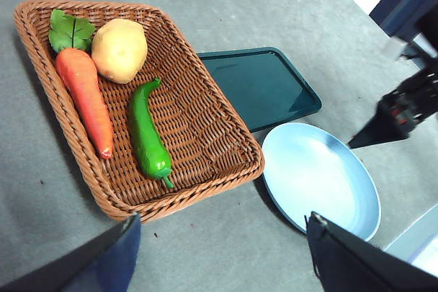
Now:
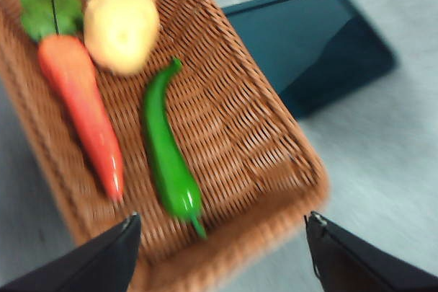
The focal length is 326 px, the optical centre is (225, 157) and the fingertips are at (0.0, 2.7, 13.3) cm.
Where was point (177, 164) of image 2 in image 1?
[154, 140]
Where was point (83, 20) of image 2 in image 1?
[93, 41]
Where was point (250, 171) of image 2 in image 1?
[208, 158]
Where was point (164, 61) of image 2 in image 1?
[147, 80]
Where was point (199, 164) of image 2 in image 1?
[170, 149]
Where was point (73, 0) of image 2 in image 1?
[89, 25]
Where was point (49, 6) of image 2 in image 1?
[70, 27]
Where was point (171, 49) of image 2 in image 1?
[153, 73]
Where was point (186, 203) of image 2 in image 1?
[159, 165]
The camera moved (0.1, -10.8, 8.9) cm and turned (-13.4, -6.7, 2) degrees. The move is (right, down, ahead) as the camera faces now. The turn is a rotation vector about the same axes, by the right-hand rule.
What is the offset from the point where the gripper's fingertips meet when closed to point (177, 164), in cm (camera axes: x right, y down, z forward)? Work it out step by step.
Same point in image 1: (154, 140)
Lens distortion: small
With the camera's turn undone = (154, 140) rotated by (13.4, 6.7, -2) degrees = (189, 64)
Parallax in y = 64 − 164 = -100 px
Pixels from centre = 64 − 157 = -93 px
Depth = (focal length × move down − pixels from centre × move ahead) ÷ parallax = (326 × (-10.8) − (-93) × 8.9) ÷ (-100) = (-3520.8 − (-827.7)) ÷ (-100) = -2693.1 ÷ (-100) = 26.9 cm
Right of the camera = (x − centre x) × depth ÷ focal length = (177 − 225) × 26.9 ÷ 326 = -4.0 cm
Down from the camera = (y − centre y) × depth ÷ focal length = (164 − 157) × 26.9 ÷ 326 = 0.6 cm
From the fingertips = (right, down, depth) − fingertips = (-4.0, 0.6, 26.9) − (0.0, 2.7, 13.3) = (-4.0, -2.1, 13.6) cm
Is that point where the fingertips would close? no
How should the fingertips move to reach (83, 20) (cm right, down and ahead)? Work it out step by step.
Same point in image 1: (93, 41)
Lens distortion: small
With the camera's turn undone = (93, 41) rotated by (13.4, 6.7, -2) degrees = (118, -42)
Parallax in y = -42 − 20 = -62 px
Pixels from centre = -42 − 157 = -199 px
Depth = (focal length × move down − pixels from centre × move ahead) ÷ parallax = (326 × (-10.8) − (-199) × 8.9) ÷ (-62) = (-3520.8 − (-1771.1)) ÷ (-62) = -1749.7 ÷ (-62) = 28.2 cm
Right of the camera ≈ -12.1 cm
Down from the camera ≈ -11.8 cm
From the fingertips = (right, down, depth) − fingertips = (-12.1, -11.8, 28.2) − (0.0, 2.7, 13.3) = (-12.1, -14.5, 14.9) cm
Is that point where the fingertips would close? no
